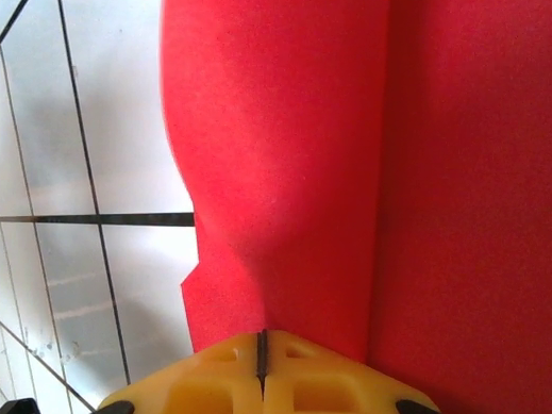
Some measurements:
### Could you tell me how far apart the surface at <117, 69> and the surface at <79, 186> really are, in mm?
63mm

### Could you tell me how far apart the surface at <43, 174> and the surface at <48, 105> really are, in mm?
40mm

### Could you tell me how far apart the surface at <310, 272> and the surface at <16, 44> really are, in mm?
203mm

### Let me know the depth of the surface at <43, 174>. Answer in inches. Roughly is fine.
8in

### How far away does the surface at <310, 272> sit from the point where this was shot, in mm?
81mm

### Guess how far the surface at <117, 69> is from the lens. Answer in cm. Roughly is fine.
13cm

